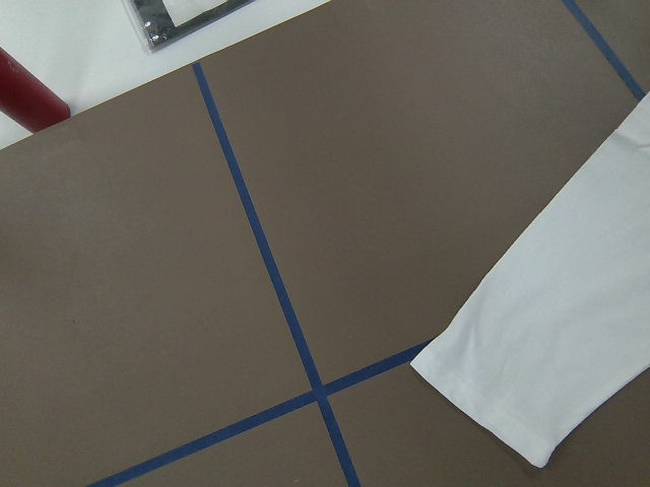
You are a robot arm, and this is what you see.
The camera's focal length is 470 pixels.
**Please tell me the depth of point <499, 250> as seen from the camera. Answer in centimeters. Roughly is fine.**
44 centimeters.

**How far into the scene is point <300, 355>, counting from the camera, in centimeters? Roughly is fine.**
44 centimeters.

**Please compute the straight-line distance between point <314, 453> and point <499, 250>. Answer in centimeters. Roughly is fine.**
25 centimeters.

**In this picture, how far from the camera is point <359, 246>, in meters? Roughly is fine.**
0.46 meters.

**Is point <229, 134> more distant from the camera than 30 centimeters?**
Yes.

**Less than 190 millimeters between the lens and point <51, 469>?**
No.

